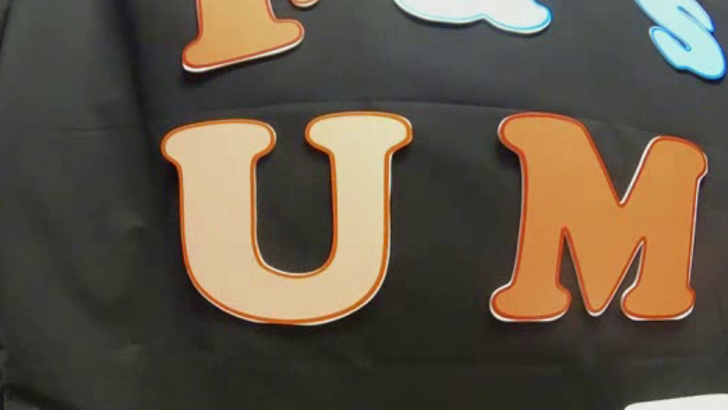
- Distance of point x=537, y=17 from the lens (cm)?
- 61.4 centimeters.
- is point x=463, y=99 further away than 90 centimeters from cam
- No.
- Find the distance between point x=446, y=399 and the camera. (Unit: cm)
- 57.1 centimeters.
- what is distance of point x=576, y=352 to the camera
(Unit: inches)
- 22.5 inches.
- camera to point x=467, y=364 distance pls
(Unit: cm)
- 57.2 centimeters.
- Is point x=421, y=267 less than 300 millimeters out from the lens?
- No.
